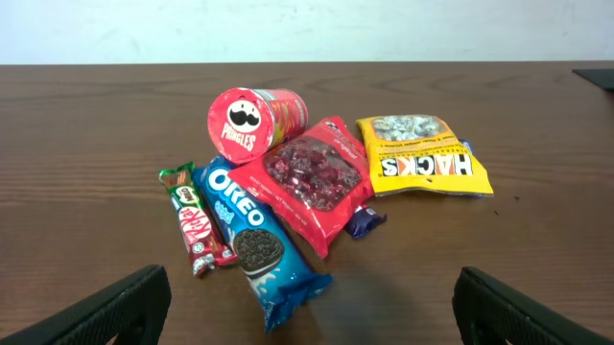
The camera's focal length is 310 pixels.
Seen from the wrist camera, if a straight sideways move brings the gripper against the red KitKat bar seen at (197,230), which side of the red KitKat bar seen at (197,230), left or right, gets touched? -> right
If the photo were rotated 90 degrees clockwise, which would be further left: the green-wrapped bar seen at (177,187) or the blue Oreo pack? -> the blue Oreo pack
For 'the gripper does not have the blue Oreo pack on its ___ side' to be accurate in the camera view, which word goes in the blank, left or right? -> right
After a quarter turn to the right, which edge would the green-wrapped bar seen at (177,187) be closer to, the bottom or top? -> top
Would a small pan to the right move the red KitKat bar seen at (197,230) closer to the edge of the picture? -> yes
